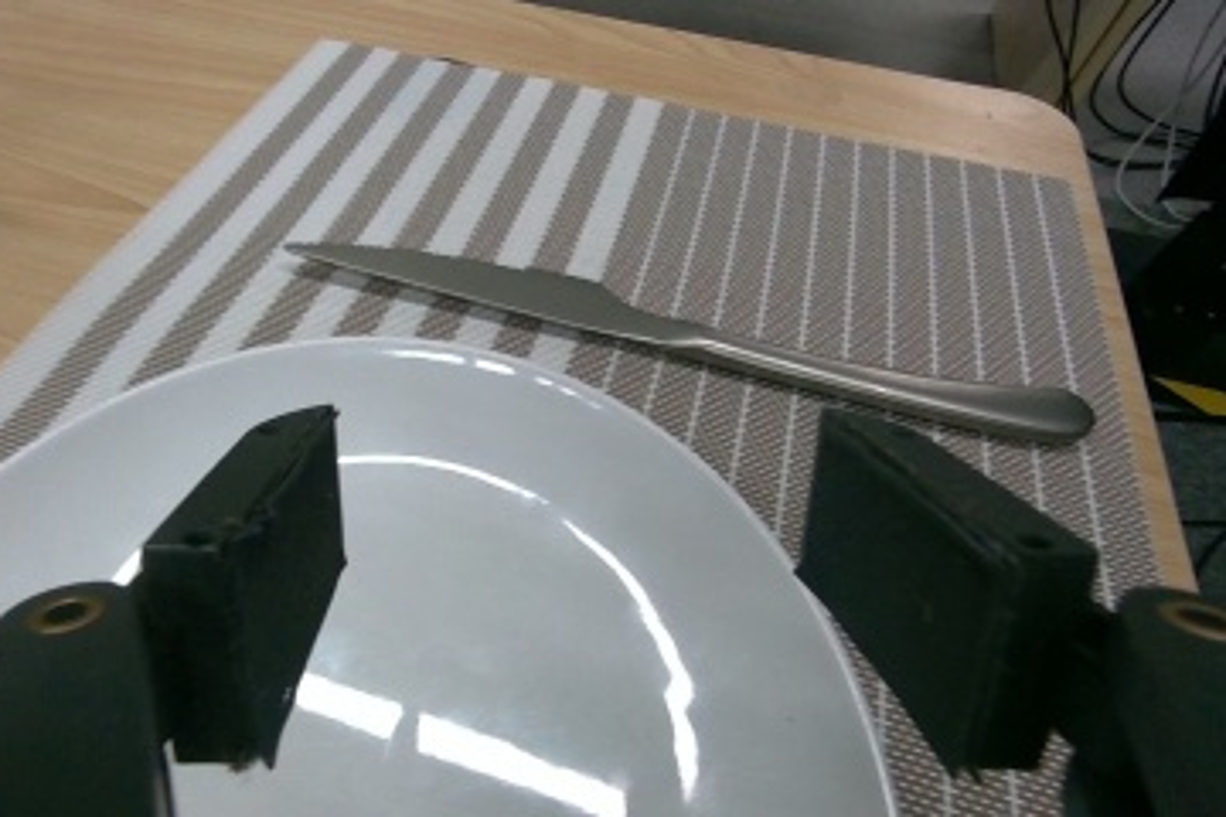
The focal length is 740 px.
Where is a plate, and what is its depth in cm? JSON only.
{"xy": [577, 662], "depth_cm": 15.5}
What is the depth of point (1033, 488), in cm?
19.0
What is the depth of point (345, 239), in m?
0.240
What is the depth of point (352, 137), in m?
0.274
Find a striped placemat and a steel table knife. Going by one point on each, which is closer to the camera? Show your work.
Striped placemat: at (859, 250), depth ≈ 24.4 cm
Steel table knife: at (1043, 417), depth ≈ 19.8 cm
Comparison: 19.8 < 24.4
Closer to the camera: steel table knife
